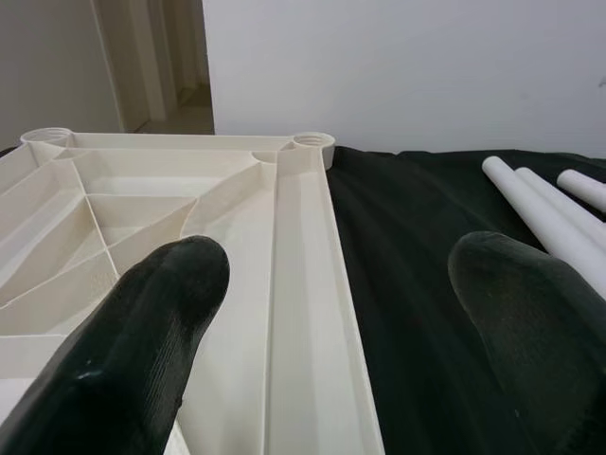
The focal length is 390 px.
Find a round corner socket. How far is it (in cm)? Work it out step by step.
Position in the image: (58, 136)
Opposite edges: (23, 134), (70, 137)
Apparent span = √((70 − 23)² + (137 − 134)²) = 47 px
Physical span ≈ 5.7 cm
Depth = focal length × physical span ÷ apparent span = 390 × 5.7 ÷ 47 = 47.3 cm
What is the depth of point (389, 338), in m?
0.240
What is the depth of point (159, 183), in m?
0.401
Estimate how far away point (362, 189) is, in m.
0.429
